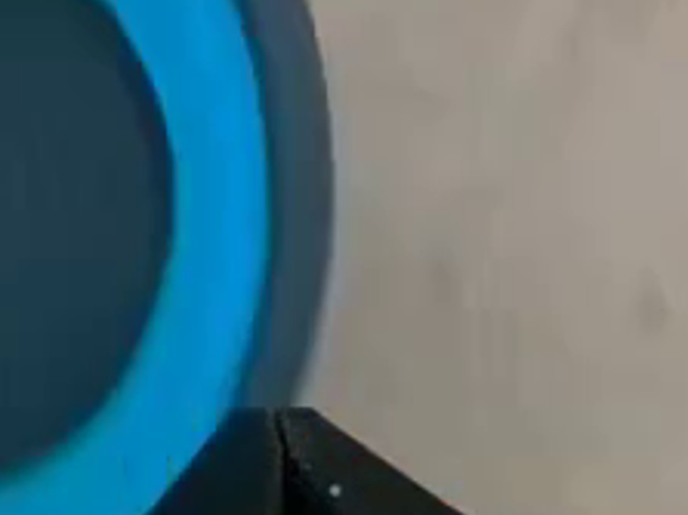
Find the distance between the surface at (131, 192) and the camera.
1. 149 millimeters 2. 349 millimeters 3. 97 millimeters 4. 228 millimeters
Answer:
4
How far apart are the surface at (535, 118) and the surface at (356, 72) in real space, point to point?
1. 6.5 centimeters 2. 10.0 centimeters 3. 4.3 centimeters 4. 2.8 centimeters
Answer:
3
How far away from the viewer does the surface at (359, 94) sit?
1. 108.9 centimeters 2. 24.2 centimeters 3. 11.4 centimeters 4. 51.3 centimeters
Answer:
2
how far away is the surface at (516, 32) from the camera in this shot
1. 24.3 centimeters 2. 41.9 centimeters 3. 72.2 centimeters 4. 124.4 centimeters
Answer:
1
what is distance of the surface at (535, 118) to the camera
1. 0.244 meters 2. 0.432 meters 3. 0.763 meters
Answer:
1
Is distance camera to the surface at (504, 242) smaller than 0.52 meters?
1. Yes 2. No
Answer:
1
